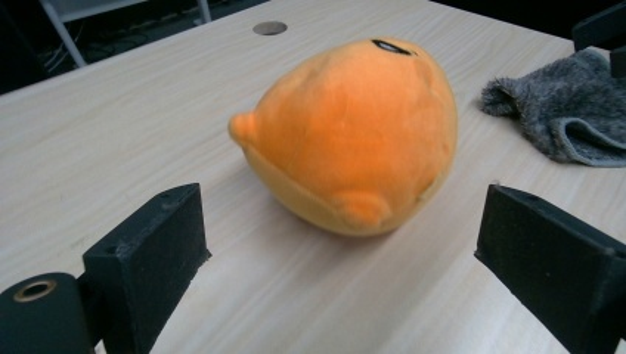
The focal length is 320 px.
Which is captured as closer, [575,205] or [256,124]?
[256,124]

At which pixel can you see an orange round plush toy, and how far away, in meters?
(355,133), 0.161 meters

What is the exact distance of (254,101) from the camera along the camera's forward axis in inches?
13.46

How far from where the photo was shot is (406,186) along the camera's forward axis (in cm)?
16.9

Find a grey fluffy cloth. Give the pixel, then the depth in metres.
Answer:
[567,111], 0.289 metres

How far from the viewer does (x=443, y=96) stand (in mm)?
186

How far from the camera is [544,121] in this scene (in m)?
0.287

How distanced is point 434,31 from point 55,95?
48.2 centimetres

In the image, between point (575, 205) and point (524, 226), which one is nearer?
point (524, 226)

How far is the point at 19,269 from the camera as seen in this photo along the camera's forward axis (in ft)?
0.703

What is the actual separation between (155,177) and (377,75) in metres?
0.201

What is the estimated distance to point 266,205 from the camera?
247 mm

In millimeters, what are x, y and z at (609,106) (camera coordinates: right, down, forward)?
(258, -61, 278)

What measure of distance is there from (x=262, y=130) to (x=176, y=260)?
11.2cm

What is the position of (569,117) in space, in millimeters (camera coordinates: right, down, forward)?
(234, -55, 291)

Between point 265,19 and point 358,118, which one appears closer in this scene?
point 358,118

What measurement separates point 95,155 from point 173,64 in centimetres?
16.5

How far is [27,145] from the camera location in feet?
0.979

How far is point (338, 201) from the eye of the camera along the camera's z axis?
0.162 metres
